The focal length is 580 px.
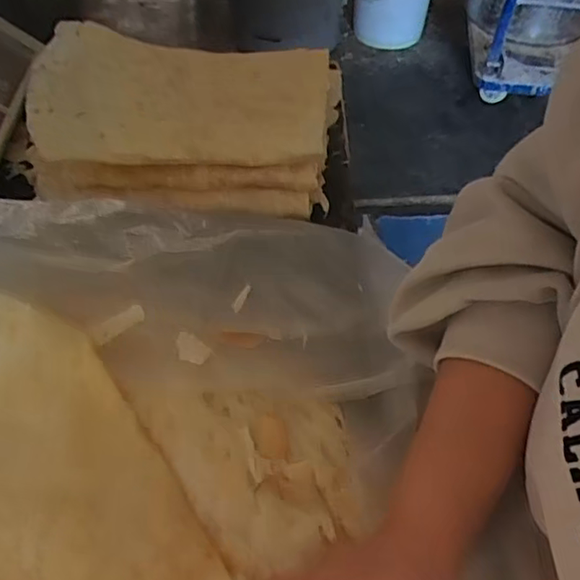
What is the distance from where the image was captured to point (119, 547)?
1.109 ft

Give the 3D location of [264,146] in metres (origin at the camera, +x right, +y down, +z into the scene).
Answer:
(-0.022, -0.125, 0.504)

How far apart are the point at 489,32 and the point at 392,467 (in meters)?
1.781

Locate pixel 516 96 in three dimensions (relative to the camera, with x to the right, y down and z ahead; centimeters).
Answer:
(73.9, -63.1, 188.9)

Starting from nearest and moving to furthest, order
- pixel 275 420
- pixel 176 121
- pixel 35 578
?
pixel 35 578
pixel 275 420
pixel 176 121

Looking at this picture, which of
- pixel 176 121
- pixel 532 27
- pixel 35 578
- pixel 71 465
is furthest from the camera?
pixel 532 27

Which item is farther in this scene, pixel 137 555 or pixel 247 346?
pixel 247 346

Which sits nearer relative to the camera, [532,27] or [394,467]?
[394,467]

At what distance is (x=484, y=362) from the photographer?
1.050 feet

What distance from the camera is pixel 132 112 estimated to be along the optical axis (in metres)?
0.516

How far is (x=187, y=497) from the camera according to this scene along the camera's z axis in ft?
1.194

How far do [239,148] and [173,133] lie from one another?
57 millimetres

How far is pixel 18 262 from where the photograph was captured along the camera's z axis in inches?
15.57

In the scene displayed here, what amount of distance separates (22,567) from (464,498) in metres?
0.251

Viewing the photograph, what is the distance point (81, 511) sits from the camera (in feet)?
1.152

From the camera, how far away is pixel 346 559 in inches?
10.95

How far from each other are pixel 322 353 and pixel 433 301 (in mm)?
114

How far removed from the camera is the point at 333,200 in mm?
1703

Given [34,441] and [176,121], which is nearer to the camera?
[34,441]

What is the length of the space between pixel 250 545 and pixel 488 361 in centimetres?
17.7

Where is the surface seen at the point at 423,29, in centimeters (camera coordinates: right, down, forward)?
(48.0, -93.8, 209.1)

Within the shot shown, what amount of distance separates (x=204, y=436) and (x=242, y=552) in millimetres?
78

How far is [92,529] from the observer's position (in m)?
0.346
